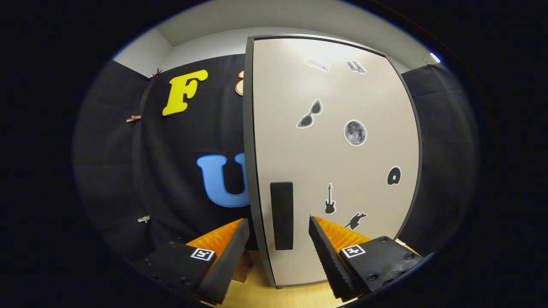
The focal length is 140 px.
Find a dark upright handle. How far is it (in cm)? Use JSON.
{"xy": [281, 215], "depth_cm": 20.9}
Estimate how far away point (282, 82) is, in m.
0.203
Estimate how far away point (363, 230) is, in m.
0.215
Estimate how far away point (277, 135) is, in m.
0.208
